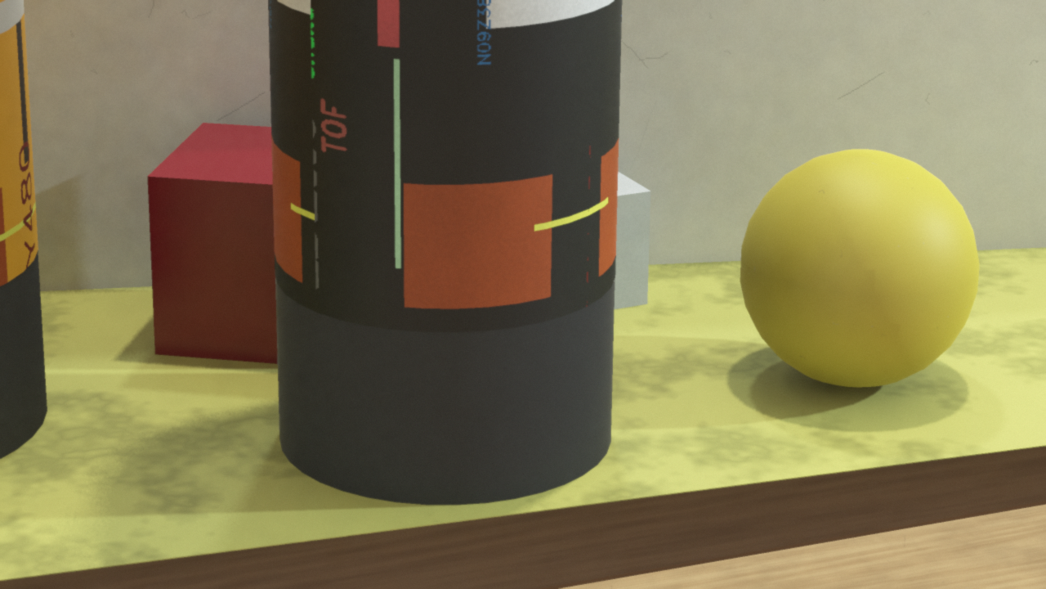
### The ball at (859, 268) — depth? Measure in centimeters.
Roughly 58.2 cm from the viewpoint.

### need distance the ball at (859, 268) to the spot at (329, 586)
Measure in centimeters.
Approximately 14.0 cm.

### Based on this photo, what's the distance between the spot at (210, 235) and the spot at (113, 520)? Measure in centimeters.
9.8 cm or so.

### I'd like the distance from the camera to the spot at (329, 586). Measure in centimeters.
Around 55.5 cm.

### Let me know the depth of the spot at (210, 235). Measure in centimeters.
61.7 cm or so.

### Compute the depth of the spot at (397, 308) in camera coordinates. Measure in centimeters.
The depth is 53.6 cm.

